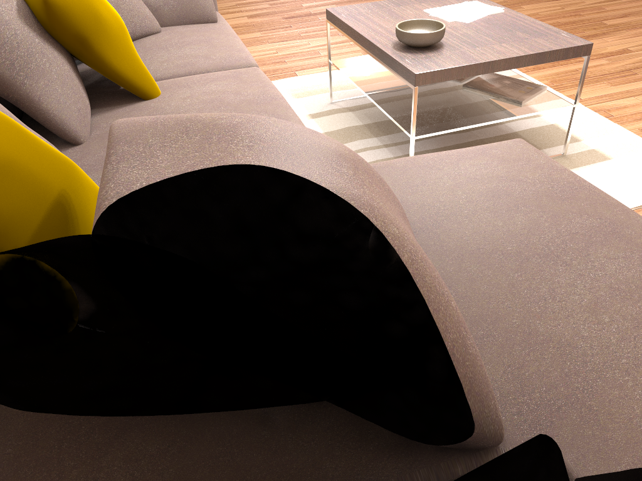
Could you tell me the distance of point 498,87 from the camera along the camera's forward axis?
2769mm

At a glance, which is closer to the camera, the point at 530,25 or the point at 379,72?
the point at 530,25

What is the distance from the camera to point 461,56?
2.37 meters

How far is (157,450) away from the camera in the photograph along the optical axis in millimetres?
911

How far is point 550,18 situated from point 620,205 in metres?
3.79

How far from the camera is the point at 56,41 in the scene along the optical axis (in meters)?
1.92

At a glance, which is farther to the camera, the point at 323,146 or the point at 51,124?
the point at 51,124

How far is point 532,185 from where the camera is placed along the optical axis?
149 centimetres

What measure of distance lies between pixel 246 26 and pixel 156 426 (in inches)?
176

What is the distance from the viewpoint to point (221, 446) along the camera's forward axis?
36.0 inches

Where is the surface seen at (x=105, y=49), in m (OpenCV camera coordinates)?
(-0.77, -0.68, 1.97)

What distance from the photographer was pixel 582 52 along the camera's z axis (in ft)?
7.99

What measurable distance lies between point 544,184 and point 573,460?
82 centimetres

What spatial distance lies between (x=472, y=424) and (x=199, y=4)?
8.64 feet

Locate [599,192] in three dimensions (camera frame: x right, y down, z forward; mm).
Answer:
(748, -129, 1496)

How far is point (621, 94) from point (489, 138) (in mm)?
1046

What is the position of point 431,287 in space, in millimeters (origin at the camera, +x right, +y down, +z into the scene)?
(179, 77, 900)

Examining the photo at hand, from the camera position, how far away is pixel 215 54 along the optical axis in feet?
8.31

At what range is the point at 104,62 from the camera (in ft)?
6.50

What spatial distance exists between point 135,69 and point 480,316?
1.60 meters

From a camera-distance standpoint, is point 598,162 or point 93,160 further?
point 598,162

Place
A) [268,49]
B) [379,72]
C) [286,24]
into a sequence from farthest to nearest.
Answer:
[286,24] > [268,49] > [379,72]

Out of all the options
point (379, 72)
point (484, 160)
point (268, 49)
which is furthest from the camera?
point (268, 49)
